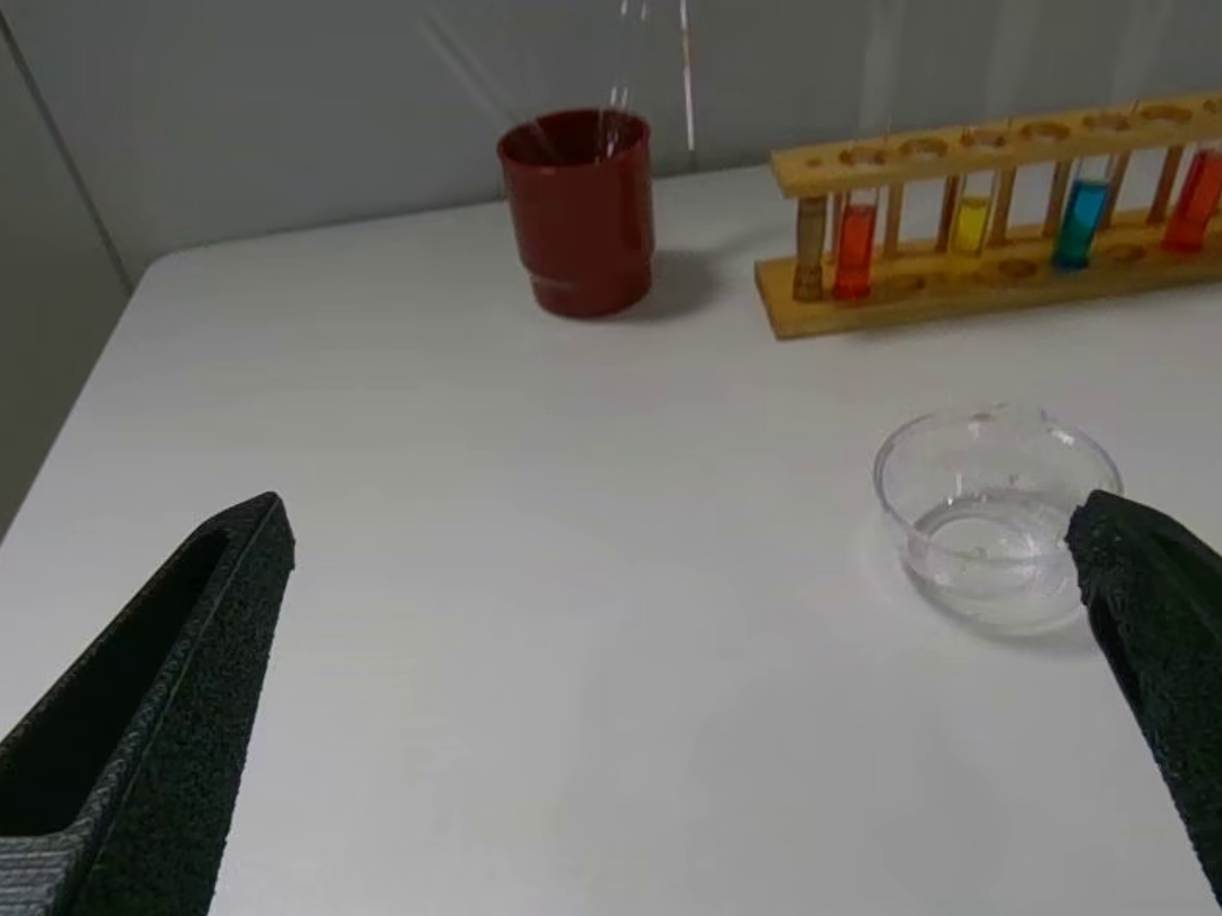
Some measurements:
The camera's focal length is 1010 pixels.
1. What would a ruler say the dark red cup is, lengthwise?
Around 113 mm long.
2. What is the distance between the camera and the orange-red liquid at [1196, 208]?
Close to 498 mm.
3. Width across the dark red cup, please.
I'd put it at 73 mm.
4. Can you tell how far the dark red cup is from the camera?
Its depth is about 508 mm.
